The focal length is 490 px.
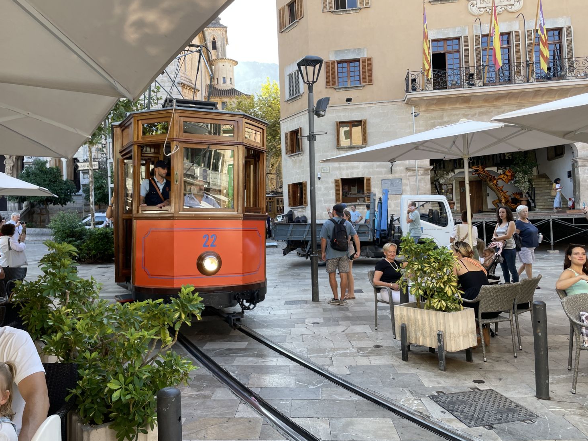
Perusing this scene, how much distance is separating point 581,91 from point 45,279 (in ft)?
75.0

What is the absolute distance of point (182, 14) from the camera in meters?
2.37

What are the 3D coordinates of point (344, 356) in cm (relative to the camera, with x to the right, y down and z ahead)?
(59, 158, 567)

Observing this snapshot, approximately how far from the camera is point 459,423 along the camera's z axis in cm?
377

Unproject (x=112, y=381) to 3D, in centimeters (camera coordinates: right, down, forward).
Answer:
(-86, 76, 228)

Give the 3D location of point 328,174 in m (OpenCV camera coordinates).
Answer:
(1.59, -2.10, 22.26)

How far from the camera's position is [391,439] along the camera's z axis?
3.52 meters

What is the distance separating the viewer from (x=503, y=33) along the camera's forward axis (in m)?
21.9

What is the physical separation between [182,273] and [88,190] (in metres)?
37.1

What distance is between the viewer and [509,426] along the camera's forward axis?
3.68m

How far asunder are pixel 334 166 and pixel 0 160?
32336 mm

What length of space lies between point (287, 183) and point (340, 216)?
15.6 metres

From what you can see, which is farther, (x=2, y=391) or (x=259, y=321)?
(x=259, y=321)

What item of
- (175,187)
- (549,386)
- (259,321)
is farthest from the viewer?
(259,321)

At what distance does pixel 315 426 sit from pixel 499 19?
22562mm

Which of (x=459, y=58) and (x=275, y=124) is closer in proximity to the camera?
(x=459, y=58)

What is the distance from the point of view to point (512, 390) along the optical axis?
175 inches

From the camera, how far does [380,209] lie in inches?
586

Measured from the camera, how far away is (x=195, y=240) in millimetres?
6071

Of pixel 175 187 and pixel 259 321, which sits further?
pixel 259 321

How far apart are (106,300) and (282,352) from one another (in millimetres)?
3269

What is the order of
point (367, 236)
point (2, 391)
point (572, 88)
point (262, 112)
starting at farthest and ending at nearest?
point (262, 112) > point (572, 88) > point (367, 236) > point (2, 391)

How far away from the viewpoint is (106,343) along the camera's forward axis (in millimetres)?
2682
